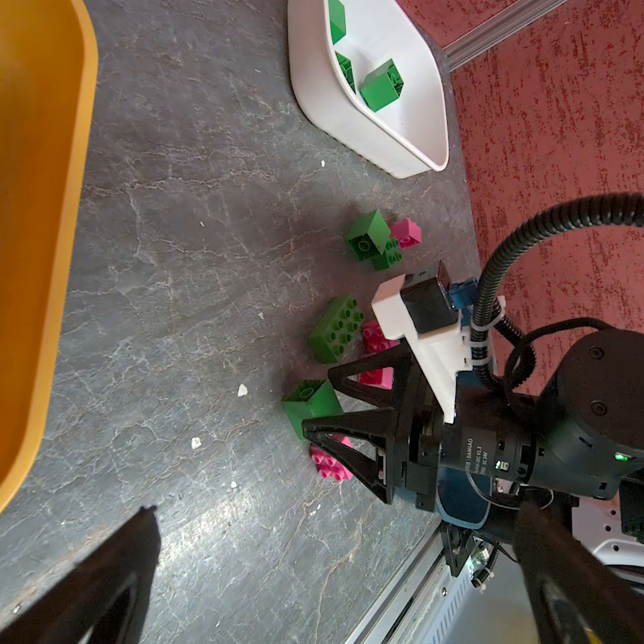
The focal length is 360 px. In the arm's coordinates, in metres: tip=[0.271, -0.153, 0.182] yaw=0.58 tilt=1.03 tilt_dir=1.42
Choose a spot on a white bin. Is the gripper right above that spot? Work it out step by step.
White bin: pixel (371, 128)
Where the gripper would land: (105, 465)
Offset right in the picture ≈ 0.190 m
Offset up in the picture ≈ 0.292 m
Picture right, in the arm's axes = (cos(yaw), sin(yaw)) = (cos(0.58), sin(0.58)) = (0.836, 0.548)
Picture up, in the arm's axes = (-sin(yaw), cos(yaw)) = (-0.548, 0.836)
Move = offset right × picture right + offset up × picture up = 0.190 × (0.836, 0.548) + 0.292 × (-0.548, 0.836) = (-0.001, 0.348) m
Target = tip + move = (0.271, -0.153) + (-0.001, 0.348) = (0.270, 0.195) m
Length of the move = √((-0.001)² + 0.348²) = 0.348 m
Lined up (within 0.02 m)? 0.348 ≥ 0.02, so no
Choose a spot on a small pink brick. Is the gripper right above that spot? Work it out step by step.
Small pink brick: pixel (403, 231)
Where the gripper would land: (105, 465)
Offset right in the picture ≈ 0.296 m
Offset up in the picture ≈ 0.231 m
Picture right, in the arm's axes = (cos(yaw), sin(yaw)) = (cos(0.58), sin(0.58)) = (0.836, 0.548)
Picture up, in the arm's axes = (-sin(yaw), cos(yaw)) = (-0.548, 0.836)
Move = offset right × picture right + offset up × picture up = 0.296 × (0.836, 0.548) + 0.231 × (-0.548, 0.836) = (0.121, 0.355) m
Target = tip + move = (0.271, -0.153) + (0.121, 0.355) = (0.392, 0.202) m
Length of the move = √(0.121² + 0.355²) = 0.375 m
Lined up (within 0.02 m)? 0.375 ≥ 0.02, so no
